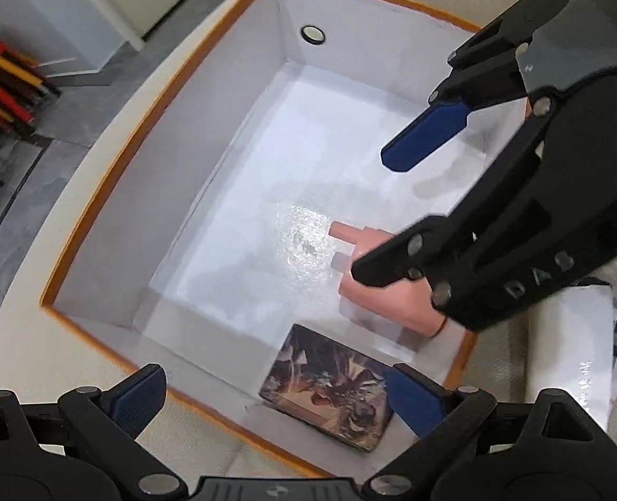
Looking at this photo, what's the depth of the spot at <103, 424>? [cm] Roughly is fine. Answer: 7 centimetres
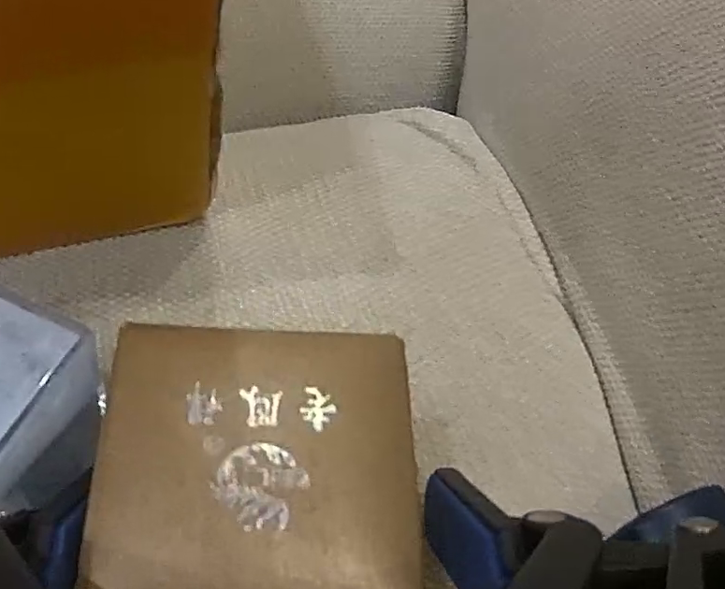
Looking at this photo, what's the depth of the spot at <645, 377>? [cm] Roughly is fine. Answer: 20 centimetres
